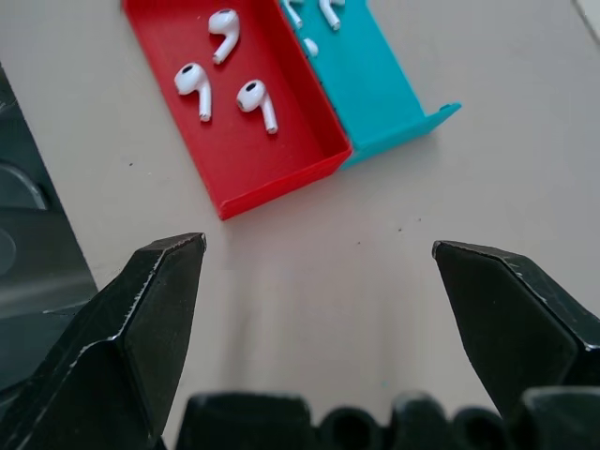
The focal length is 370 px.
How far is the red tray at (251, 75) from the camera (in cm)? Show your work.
True size ≈ 7.9 cm
Opposite edges: (171, 113), (303, 52)
Size in the image = √((303 - 171)² + (113 - 52)²) = 145 px
Depth = focal length × true size / size in the image = 370 × 7.9 / 145 = 20.2 cm
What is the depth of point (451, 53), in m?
0.250
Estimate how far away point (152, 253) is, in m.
0.073
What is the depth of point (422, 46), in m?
0.246
